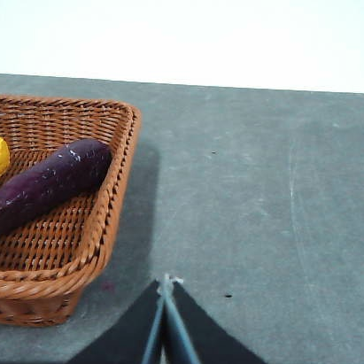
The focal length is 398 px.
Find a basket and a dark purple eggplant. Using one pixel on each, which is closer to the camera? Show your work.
Basket: at (87, 252), depth ≈ 22.6 cm
Dark purple eggplant: at (43, 186), depth ≈ 32.8 cm
Comparison: 22.6 < 32.8
Answer: basket
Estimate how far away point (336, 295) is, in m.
0.301
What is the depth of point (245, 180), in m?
0.440
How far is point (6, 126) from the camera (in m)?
0.435
